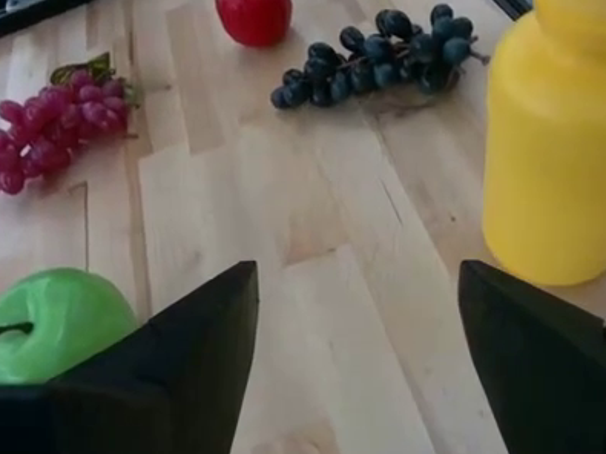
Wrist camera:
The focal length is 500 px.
- gripper pushed 10 cm where it points... still short of the dark grapes at (x=381, y=48)? True or false?
= True
- need to line up on the dark grapes at (x=381, y=48), how much each way
Measure in centimeters.
= 3.6 right, then 3.0 up
- what sideways move puts the gripper in line with the red strawberry at (x=253, y=3)? Measure in centimeters.
= 6.1 left
- I'd like the distance from the camera to the red strawberry at (x=253, y=3). Measure in centimeters. Number only.
= 39.9
- In the end effector frame, what up/down move lines me up with the red strawberry at (x=253, y=3)? Measure in centimeters.
= 6.1 up
